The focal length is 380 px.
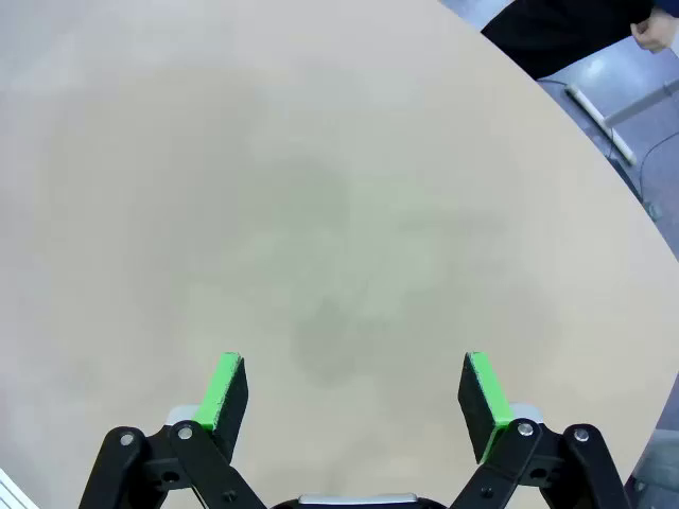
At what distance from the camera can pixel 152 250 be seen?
0.799 feet

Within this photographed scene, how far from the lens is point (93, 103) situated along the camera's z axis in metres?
0.246

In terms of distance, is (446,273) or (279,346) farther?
(446,273)

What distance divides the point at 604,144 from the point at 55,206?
1967 mm

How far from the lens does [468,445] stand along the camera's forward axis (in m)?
0.265

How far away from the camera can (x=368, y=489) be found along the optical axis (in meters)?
0.248

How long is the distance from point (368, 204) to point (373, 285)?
5.9cm

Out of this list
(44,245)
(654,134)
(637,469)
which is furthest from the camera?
(654,134)

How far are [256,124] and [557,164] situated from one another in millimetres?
269

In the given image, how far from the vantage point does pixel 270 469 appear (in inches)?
9.41

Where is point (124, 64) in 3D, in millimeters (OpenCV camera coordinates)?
(-179, -165, 254)

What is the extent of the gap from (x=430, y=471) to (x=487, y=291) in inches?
5.75

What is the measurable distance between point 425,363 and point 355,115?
193 millimetres

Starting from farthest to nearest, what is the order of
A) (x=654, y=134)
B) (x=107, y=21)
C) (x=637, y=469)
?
(x=654, y=134) → (x=637, y=469) → (x=107, y=21)

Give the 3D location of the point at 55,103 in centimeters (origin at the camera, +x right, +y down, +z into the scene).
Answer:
(-24.0, -13.4, 24.0)

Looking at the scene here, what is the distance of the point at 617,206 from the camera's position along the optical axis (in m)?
0.324

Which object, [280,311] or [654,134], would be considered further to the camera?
[654,134]

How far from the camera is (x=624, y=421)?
296 millimetres

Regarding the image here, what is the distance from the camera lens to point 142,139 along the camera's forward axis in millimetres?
251

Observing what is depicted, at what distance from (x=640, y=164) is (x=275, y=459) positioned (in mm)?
2114

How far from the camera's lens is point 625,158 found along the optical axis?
1.467m

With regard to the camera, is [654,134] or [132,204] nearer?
[132,204]

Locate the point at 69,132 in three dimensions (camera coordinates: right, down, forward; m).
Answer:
(-0.216, -0.105, 0.240)
